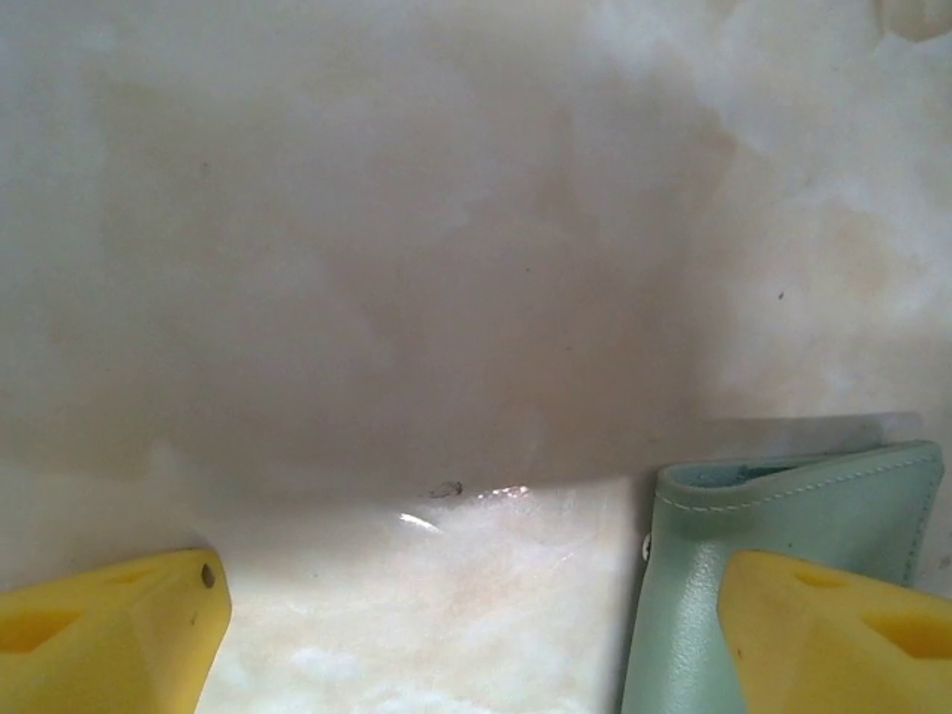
Tell me the distance between the camera and the green card holder near <851, 512>. I need it in centimetres. A rough figure will do. Just the number. 12
